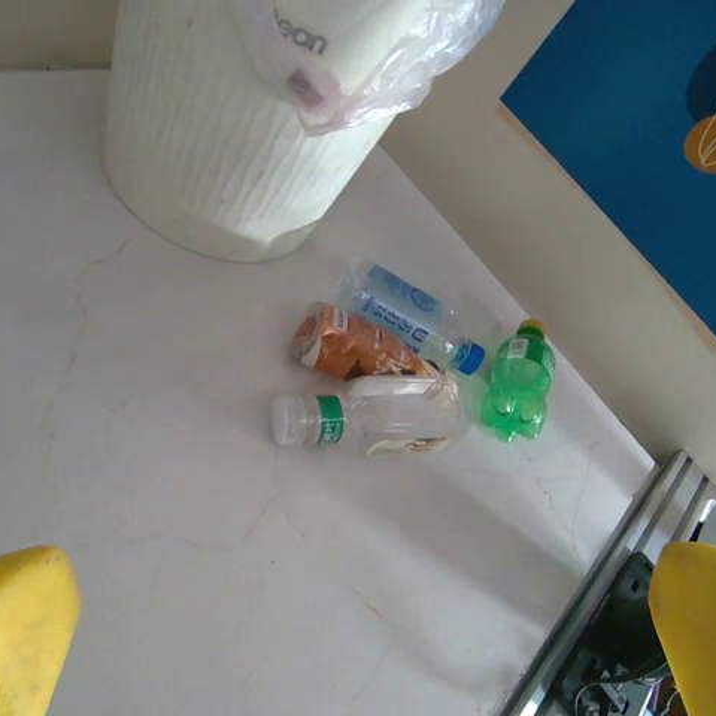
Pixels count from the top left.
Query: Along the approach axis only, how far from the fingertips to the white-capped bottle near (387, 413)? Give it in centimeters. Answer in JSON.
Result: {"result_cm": 34.3}
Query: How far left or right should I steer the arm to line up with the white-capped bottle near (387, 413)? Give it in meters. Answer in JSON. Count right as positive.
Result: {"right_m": 0.024}
